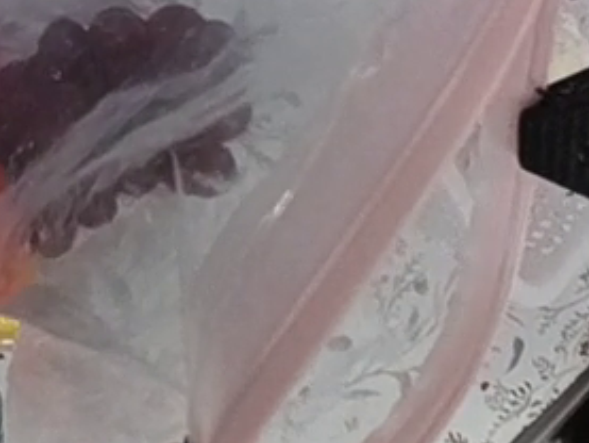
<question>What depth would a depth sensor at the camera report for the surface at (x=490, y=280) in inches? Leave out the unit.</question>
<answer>4.8</answer>
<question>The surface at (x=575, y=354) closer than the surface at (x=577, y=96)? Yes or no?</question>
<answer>No</answer>
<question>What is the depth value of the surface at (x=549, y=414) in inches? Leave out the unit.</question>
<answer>22.0</answer>
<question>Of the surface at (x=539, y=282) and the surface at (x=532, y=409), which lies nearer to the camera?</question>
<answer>surface at (x=539, y=282)</answer>
